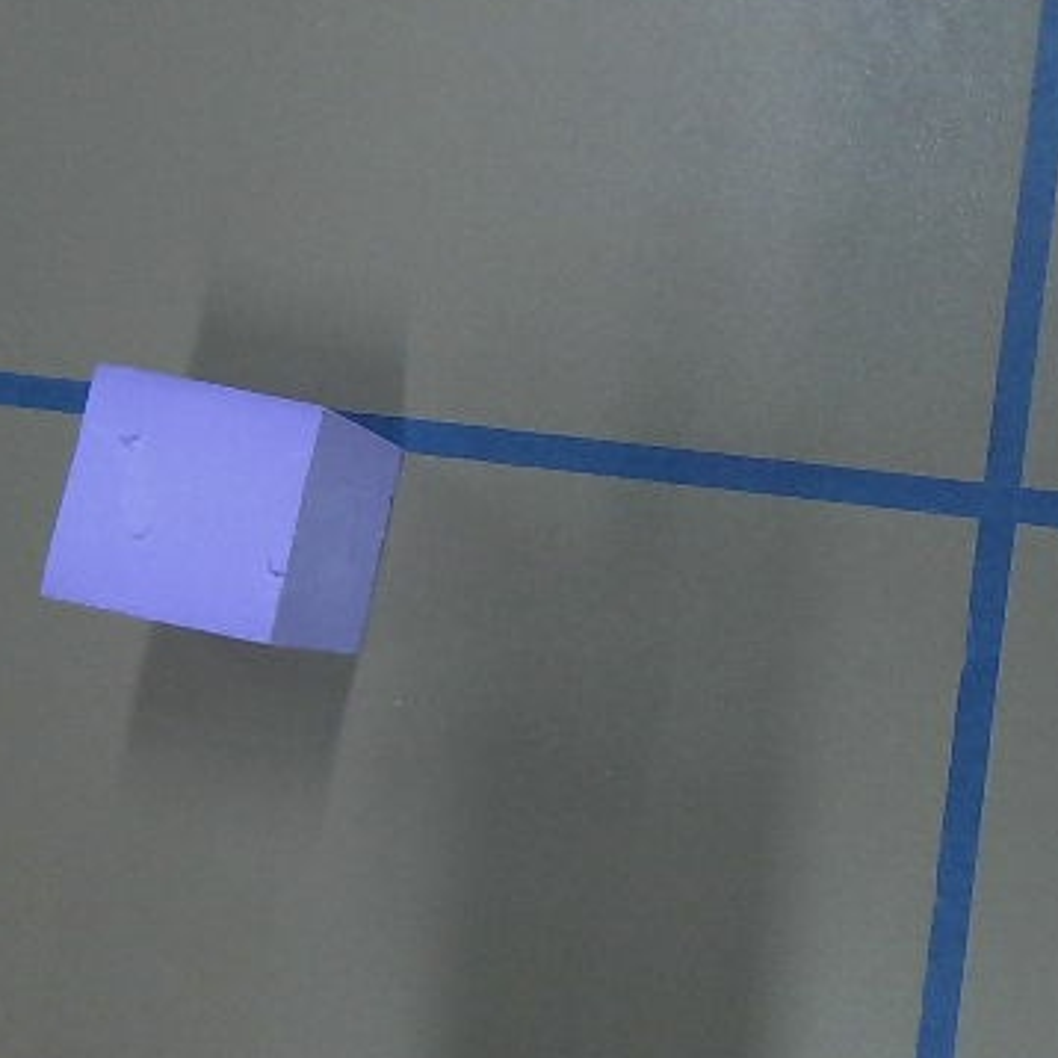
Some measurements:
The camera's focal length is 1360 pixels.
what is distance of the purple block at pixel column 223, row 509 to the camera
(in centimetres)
About 33.4 cm

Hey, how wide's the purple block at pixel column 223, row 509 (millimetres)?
About 81 mm

